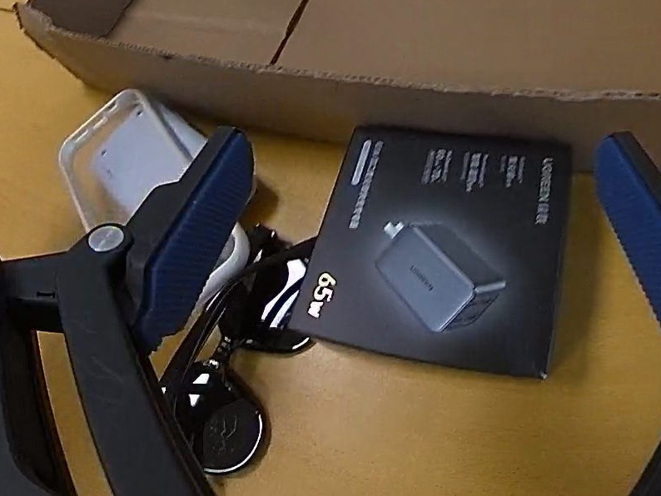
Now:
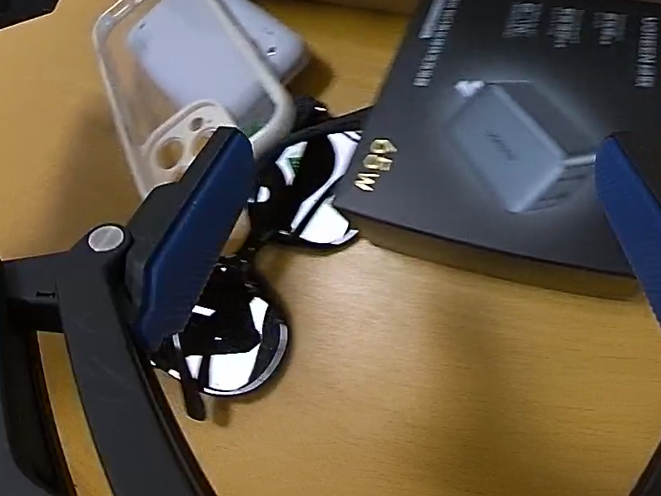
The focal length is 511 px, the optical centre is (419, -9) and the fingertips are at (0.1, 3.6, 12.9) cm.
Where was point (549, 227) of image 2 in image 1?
[464, 342]
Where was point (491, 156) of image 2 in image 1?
[414, 286]
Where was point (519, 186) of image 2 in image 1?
[438, 311]
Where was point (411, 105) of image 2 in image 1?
[346, 245]
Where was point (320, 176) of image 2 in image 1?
[277, 293]
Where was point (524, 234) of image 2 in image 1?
[445, 347]
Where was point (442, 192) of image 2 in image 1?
[375, 317]
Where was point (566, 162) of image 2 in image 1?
[475, 290]
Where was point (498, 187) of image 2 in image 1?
[421, 312]
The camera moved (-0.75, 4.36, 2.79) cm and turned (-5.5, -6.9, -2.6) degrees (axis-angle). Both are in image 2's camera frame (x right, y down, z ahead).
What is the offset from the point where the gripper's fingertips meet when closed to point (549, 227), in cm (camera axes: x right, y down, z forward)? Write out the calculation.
In image 1: (464, 342)
Lens distortion: too large to triangulate
Depth by eye ≈ 12.7 cm
Right of the camera ≈ 3.6 cm
Down from the camera ≈ 6.5 cm
Offset = (right, down, depth) − fingertips = (3.6, 6.5, 12.7) − (0.1, 3.6, 12.9) = (3.5, 2.9, -0.2) cm
If I closed now, would that point be between the fingertips? no
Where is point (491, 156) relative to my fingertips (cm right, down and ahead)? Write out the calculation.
In image 1: (414, 286)
Lens distortion: too large to triangulate
Depth by eye ≈ 14.5 cm
Right of the camera ≈ 2.1 cm
Down from the camera ≈ 4.9 cm
Offset = (right, down, depth) − fingertips = (2.1, 4.9, 14.5) − (0.1, 3.6, 12.9) = (2.0, 1.3, 1.6) cm
If I closed now, would that point be between the fingertips? maybe
